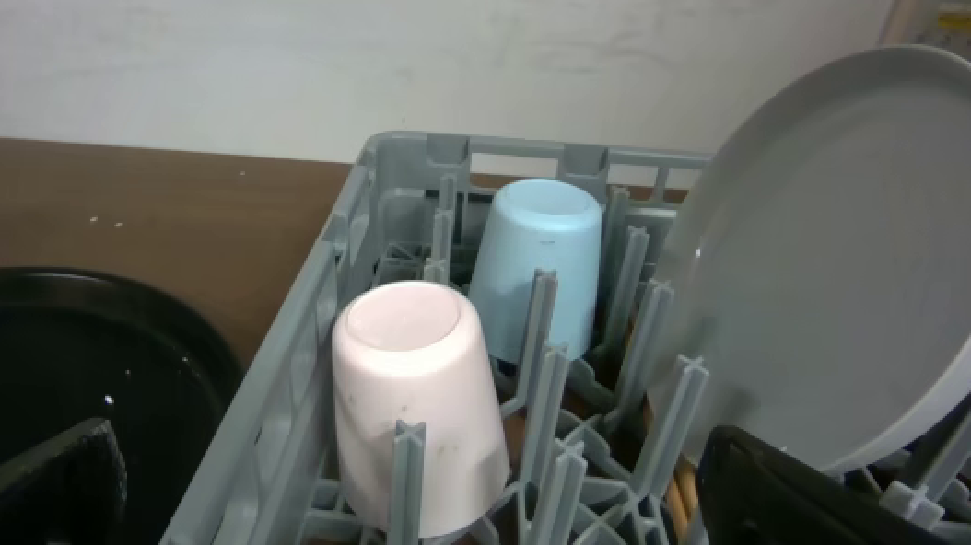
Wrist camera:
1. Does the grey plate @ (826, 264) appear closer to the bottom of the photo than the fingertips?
no
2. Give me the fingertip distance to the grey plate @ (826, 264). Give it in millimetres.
239
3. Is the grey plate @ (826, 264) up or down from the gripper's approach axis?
down
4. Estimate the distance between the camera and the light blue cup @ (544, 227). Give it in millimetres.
306
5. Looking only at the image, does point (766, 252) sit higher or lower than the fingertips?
higher
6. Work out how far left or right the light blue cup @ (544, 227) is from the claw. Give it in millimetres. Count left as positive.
-71
